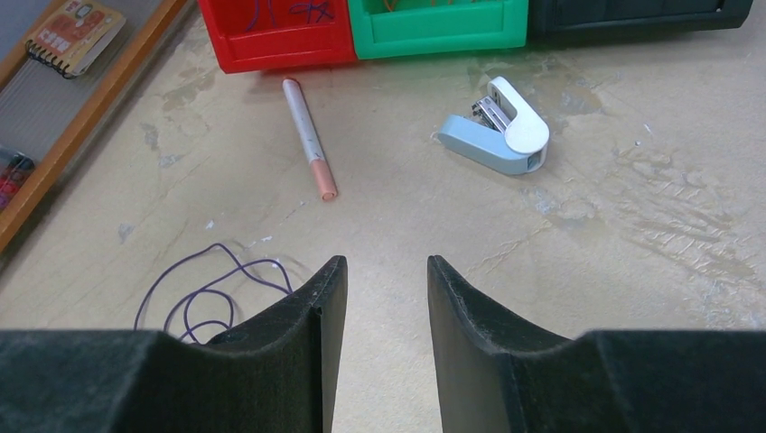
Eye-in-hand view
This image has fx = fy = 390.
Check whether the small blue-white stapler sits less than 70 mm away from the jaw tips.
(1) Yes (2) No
2
